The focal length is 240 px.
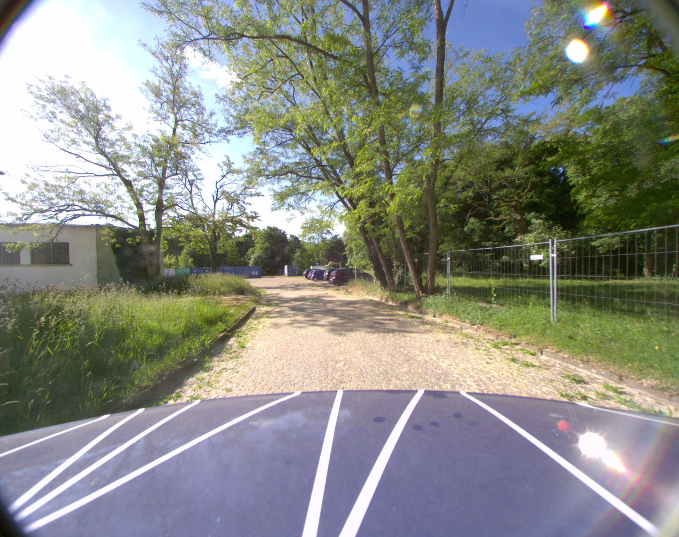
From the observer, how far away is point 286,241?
6585cm

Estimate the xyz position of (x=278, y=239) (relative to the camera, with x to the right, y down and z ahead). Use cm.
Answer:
(-1718, -866, 6581)

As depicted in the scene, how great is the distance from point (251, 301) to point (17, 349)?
10763mm

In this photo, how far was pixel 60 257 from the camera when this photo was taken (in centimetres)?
1449

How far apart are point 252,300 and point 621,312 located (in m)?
15.5

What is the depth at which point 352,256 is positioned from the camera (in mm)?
55302

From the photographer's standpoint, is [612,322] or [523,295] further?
[523,295]

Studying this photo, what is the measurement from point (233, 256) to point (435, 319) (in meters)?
76.1

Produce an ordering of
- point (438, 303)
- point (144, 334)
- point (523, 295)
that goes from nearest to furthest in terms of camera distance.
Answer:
point (144, 334)
point (438, 303)
point (523, 295)

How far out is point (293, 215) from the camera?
17.8 m

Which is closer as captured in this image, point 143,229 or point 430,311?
point 430,311

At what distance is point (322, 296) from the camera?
1490 centimetres

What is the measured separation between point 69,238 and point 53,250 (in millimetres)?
1152

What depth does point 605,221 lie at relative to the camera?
830 centimetres

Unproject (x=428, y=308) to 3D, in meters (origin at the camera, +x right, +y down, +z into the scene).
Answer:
(2.99, 1.26, 8.15)

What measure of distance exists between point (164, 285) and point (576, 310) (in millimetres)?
20821

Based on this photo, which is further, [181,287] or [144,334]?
[181,287]

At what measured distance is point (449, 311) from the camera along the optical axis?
23.4ft

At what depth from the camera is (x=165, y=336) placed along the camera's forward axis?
4.80 meters

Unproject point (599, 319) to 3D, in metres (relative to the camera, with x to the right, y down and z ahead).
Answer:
(6.63, 1.24, 6.12)

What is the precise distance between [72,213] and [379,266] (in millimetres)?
16629

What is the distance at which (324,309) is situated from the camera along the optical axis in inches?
398

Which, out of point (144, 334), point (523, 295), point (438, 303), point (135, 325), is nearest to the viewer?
point (144, 334)
